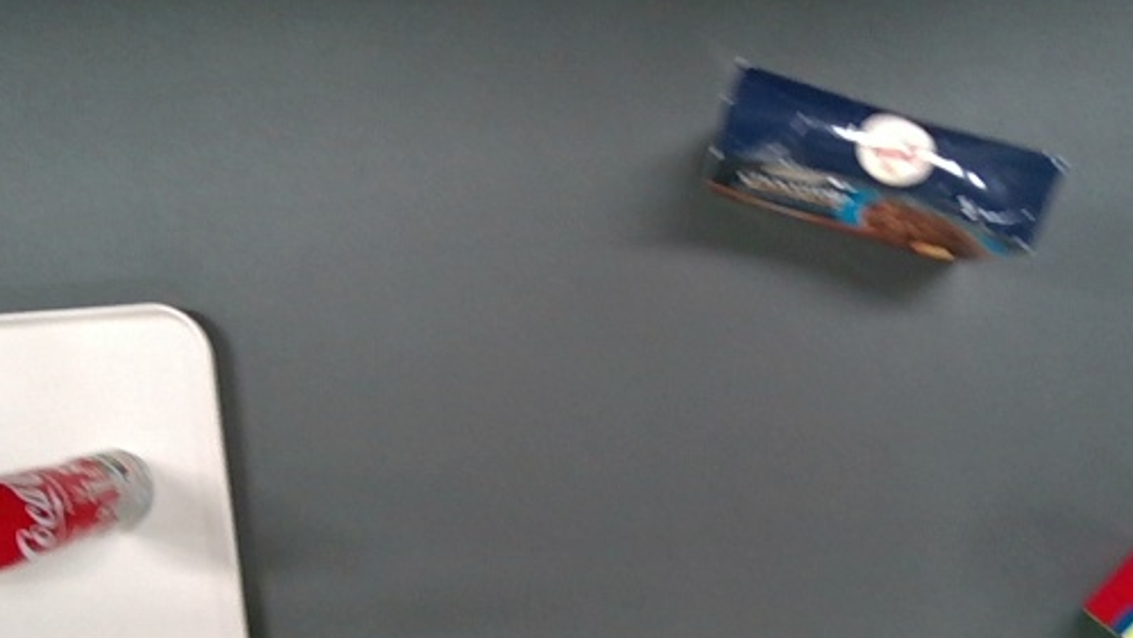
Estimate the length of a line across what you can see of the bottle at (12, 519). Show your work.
Physical size ≈ 4.8 cm
Edges: (2, 475), (22, 561)
Size in the image = √((22 - 2)² + (561 - 475)²) = 88 px
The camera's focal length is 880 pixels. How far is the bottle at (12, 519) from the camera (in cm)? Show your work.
Depth = focal length × physical size / size in the image = 880 × 4.8 / 88 = 48.0 cm
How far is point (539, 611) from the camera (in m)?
0.567
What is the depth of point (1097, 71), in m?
0.497
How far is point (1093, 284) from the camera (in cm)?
51.4
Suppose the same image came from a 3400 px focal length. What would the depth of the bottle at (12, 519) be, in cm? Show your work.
Depth = focal length × physical size / size in the image = 3400 × 4.8 / 88 = 185.5 cm
